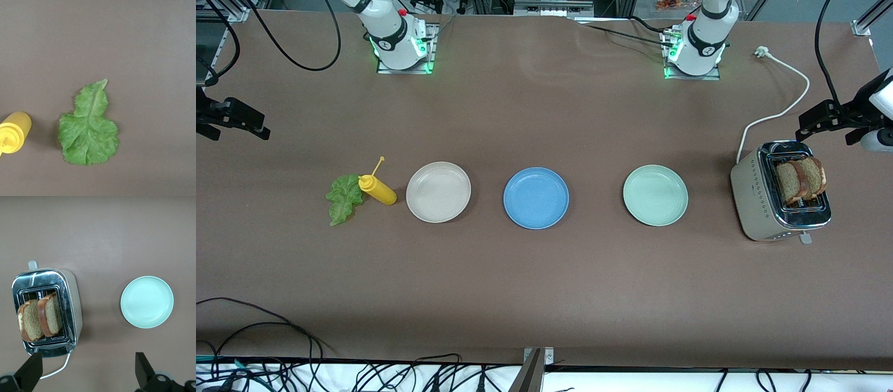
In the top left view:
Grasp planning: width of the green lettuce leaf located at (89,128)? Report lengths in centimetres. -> I'd say 9.6cm.
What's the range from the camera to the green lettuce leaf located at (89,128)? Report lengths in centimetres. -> Close to 57.8cm.
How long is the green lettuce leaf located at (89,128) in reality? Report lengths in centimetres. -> 14.3cm.
